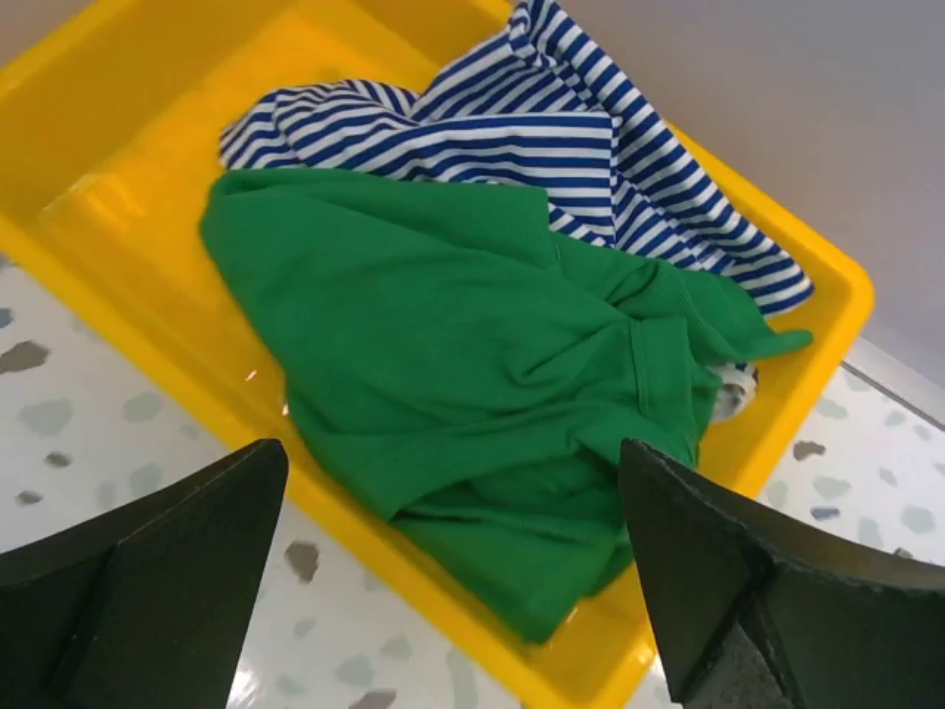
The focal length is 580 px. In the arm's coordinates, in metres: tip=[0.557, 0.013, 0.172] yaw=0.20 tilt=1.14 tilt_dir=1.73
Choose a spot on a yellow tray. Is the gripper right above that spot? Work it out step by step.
Yellow tray: at (89, 105)
Spot straight below the gripper: (435, 485)
Error right in the image ≈ -0.177 m
Error up in the image ≈ 0.183 m
Image right, in the arm's axes = (cos(yaw), sin(yaw)) = (cos(0.20), sin(0.20)) = (0.980, 0.199)
Image up, in the arm's axes = (-sin(yaw), cos(yaw)) = (-0.199, 0.980)
Move = error right * image right + error up * image up = -0.177 * (0.980, 0.199) + 0.183 * (-0.199, 0.980) = (-0.210, 0.144) m
Goal = tip + move = (0.557, 0.013) + (-0.210, 0.144) = (0.347, 0.157) m
Length of the move = sqrt((-0.210)^2 + 0.144^2) = 0.255 m
Lined up (within 0.02 m)? 0.255 >= 0.02, so no
